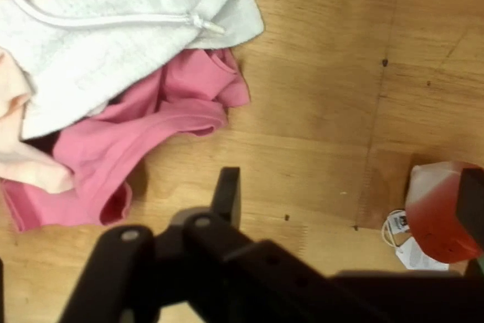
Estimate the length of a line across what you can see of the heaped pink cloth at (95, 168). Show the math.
Real span ≈ 22.7 cm
Edges: (12, 218), (244, 81)
Apparent span = √((244 - 12)² + (218 - 81)²) = 269 px
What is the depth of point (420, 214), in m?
0.323
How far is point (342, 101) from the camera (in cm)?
35.1
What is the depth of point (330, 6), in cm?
33.4
